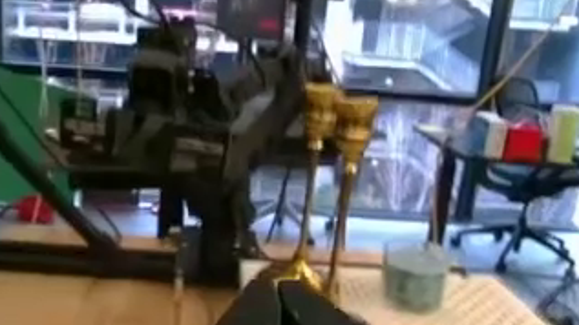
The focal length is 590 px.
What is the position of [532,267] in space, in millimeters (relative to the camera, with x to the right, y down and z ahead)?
(1397, 617, 3558)

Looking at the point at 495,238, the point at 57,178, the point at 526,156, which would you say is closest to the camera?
the point at 57,178

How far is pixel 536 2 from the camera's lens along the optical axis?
4.080 m

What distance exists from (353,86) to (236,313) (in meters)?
4.064

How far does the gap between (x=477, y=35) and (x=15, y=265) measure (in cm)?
377.1

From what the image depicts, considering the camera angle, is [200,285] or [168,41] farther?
[200,285]

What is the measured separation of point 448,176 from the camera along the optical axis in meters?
2.784

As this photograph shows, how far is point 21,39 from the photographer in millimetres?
3744

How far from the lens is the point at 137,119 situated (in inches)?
23.55

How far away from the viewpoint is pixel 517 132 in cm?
246.5

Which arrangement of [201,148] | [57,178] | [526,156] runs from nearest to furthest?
[201,148]
[57,178]
[526,156]

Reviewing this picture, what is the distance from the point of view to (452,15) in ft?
13.262

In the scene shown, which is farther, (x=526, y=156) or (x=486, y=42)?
(x=486, y=42)

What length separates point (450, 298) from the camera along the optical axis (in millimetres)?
498

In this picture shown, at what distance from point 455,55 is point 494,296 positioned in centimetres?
378.3

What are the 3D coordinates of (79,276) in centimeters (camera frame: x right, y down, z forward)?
(-29.9, 16.2, 80.6)

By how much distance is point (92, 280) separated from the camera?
798 mm

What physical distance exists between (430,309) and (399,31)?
3.738 meters

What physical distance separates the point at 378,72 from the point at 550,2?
3.858ft

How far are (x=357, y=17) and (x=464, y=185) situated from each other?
1.304 meters

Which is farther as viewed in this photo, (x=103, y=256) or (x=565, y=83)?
(x=565, y=83)

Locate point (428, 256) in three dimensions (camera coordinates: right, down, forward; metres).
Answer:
(0.109, 0.076, 0.481)

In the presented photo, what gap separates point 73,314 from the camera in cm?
69.8
